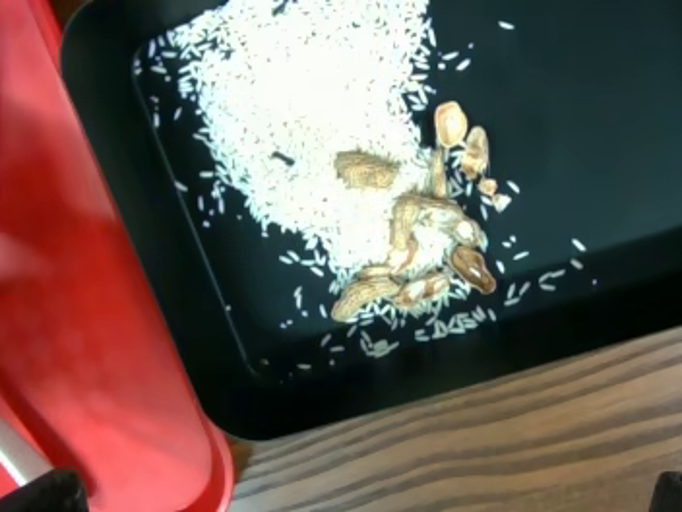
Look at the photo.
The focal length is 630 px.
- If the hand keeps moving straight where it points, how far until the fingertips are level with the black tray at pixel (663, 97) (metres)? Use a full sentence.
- Along where the gripper points, the separation between its tips and the black tray at pixel (663, 97) is 0.187 metres.
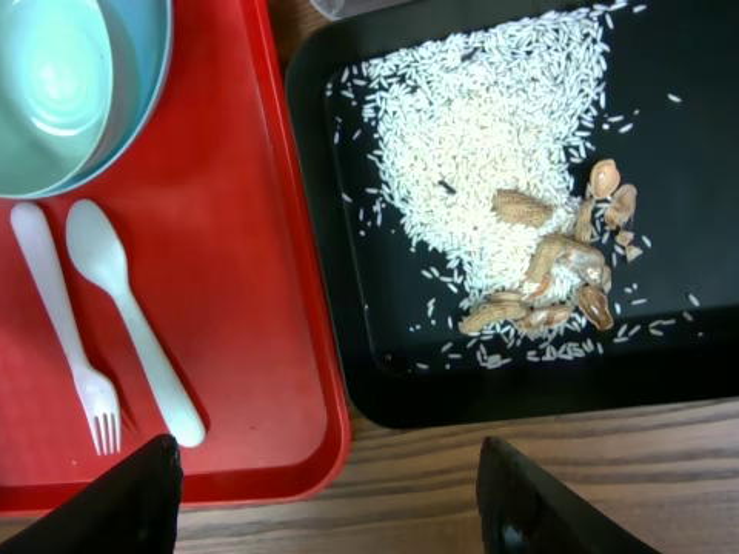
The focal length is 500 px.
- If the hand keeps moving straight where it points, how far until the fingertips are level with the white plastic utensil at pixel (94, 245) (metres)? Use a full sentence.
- Along where the gripper points, the separation between its tips and the white plastic utensil at pixel (94, 245) is 0.190 metres.
